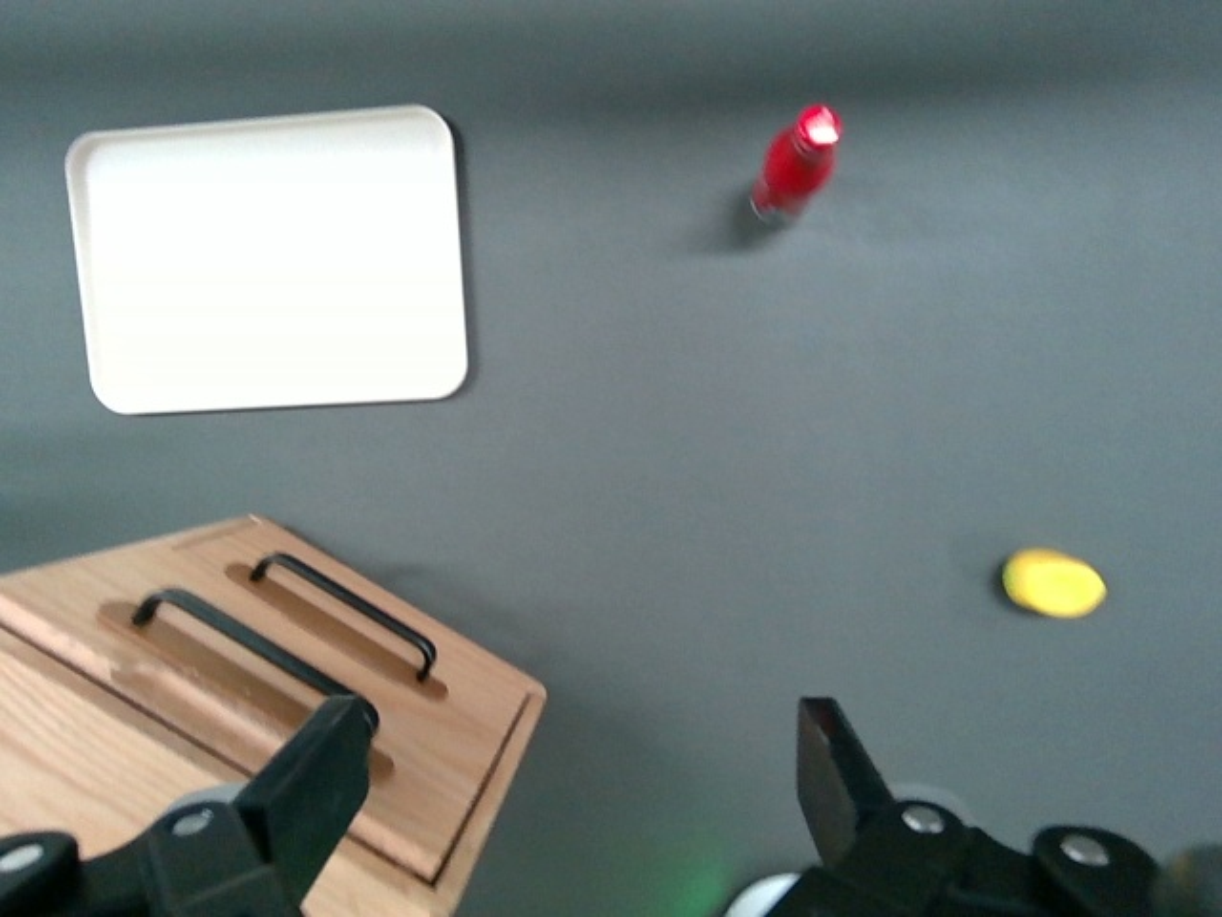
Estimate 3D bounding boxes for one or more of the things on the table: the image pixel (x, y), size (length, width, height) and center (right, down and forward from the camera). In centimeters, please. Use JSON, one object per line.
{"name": "red bottle", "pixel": [799, 161], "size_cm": [4.7, 3.9, 18.9], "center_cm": [14.3, -22.4, 58.0]}

